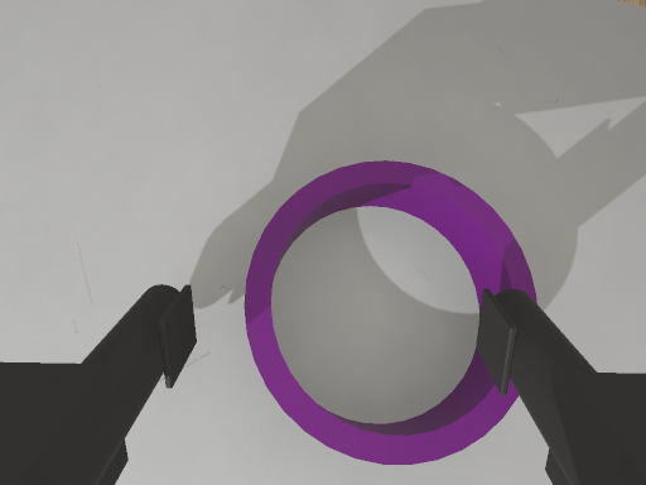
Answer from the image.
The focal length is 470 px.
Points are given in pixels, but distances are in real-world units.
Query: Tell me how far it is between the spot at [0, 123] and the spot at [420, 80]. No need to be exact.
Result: Around 156 mm
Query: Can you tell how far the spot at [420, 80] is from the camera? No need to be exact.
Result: Around 189 mm
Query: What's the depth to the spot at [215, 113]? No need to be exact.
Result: Around 173 mm
